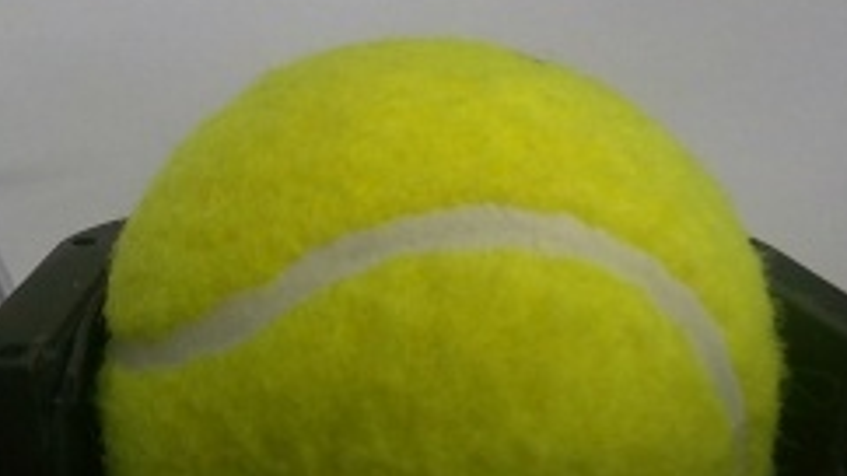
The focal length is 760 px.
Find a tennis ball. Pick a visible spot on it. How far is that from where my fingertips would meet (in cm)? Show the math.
Where the fingertips would meet: pixel (393, 273), depth ≈ 11.2 cm
Tennis ball: pixel (442, 379), depth ≈ 5.7 cm
Ahead = object depth − fingertip depth = 5.7 − 11.2 = -5.5 cm
Right of the fingertips ≈ -0.1 cm
Down from the fingertips ≈ 0.7 cm
Distance = √(ahead² + right² + down²) = √((-5.5)² + (-0.1)² + 0.7²) = 5.5 cm
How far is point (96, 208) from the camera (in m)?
0.230
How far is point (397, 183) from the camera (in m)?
0.061
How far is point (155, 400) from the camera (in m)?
0.067
